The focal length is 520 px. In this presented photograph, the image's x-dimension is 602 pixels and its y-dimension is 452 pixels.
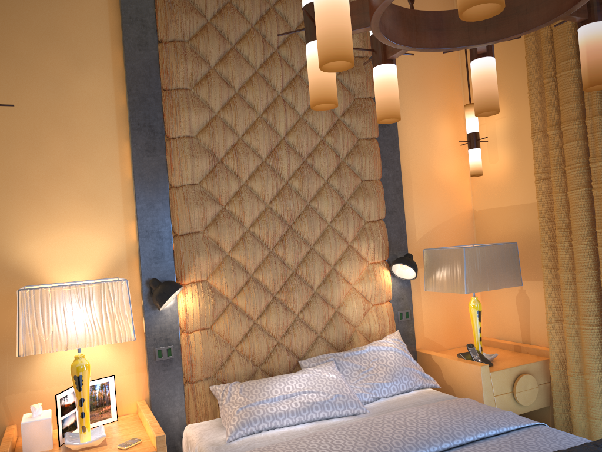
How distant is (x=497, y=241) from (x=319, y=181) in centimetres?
150

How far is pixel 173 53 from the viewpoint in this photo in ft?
10.3

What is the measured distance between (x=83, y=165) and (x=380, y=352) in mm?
2167

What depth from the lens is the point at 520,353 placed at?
12.1 ft

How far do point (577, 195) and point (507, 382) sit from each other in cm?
124

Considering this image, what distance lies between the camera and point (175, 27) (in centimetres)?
315

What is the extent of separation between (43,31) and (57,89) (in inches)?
13.1

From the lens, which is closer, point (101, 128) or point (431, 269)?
point (101, 128)

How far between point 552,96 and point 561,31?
373mm

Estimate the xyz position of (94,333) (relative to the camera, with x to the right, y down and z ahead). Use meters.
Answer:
(-0.96, 0.45, 2.43)

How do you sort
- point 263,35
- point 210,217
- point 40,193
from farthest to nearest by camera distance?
point 263,35
point 210,217
point 40,193

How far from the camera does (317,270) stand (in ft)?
11.4

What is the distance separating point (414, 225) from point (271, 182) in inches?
48.1

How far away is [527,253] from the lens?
3.72 m

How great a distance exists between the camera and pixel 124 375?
9.92 ft

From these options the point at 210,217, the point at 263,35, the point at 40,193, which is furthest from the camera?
the point at 263,35

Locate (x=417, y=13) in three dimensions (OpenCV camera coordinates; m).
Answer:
(0.39, -0.74, 1.74)

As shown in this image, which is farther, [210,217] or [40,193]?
[210,217]

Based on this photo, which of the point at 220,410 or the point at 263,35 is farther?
the point at 263,35

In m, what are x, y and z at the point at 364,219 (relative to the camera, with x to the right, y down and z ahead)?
(0.45, -0.12, 3.67)

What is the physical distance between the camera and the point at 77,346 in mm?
2387

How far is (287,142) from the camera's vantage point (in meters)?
3.46

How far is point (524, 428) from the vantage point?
8.40ft
